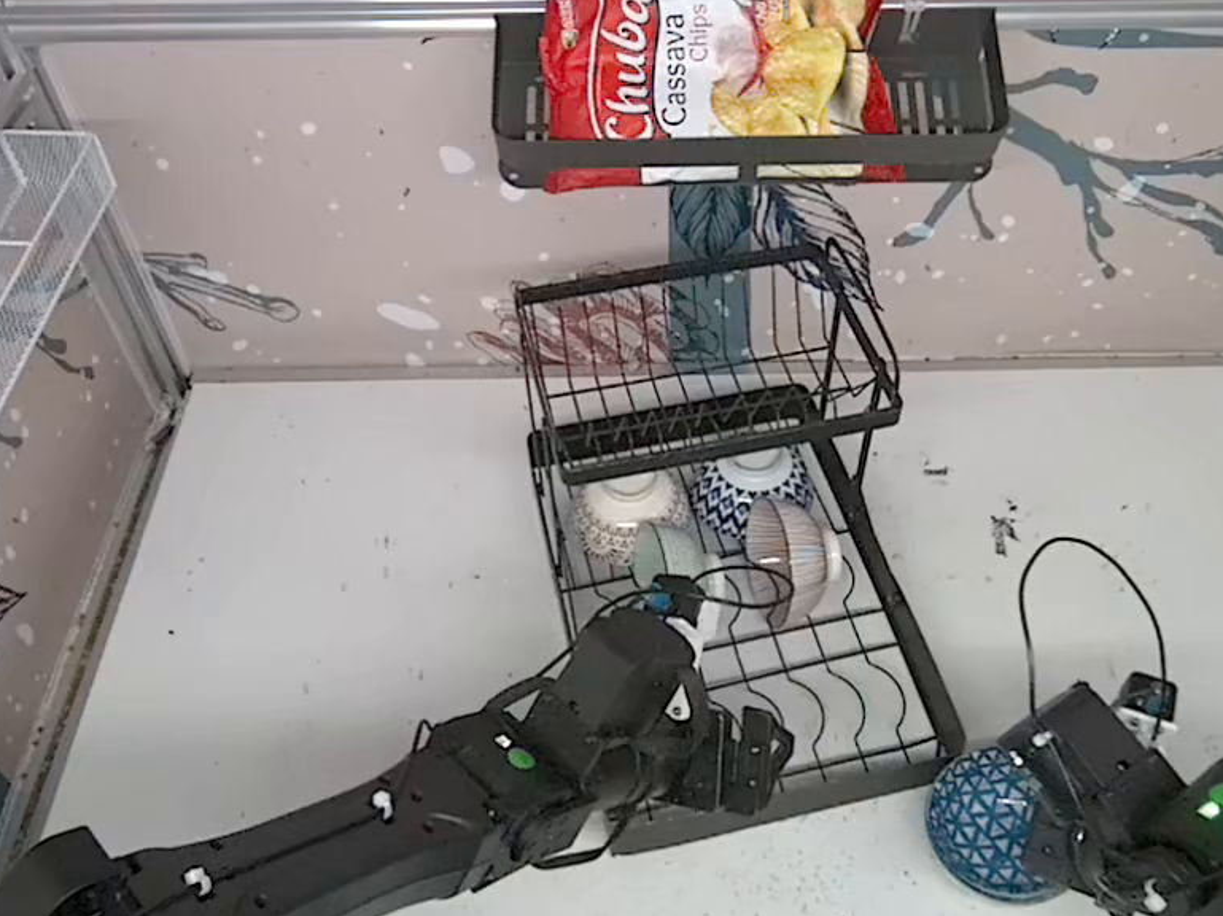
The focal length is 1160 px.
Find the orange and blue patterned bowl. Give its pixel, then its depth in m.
(729, 492), 1.046 m
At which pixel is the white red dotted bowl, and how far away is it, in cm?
(643, 523), 103.2 cm
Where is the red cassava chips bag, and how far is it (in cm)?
(635, 48), 89.0 cm
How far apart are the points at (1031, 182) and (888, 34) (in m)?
0.26
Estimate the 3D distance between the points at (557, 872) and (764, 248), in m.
0.68
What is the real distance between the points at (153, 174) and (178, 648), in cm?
44.2
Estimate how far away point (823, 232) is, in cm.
116.4
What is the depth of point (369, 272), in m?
1.19
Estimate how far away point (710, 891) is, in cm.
88.2
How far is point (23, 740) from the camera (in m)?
1.01
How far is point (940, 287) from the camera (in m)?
1.21
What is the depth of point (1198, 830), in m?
0.58
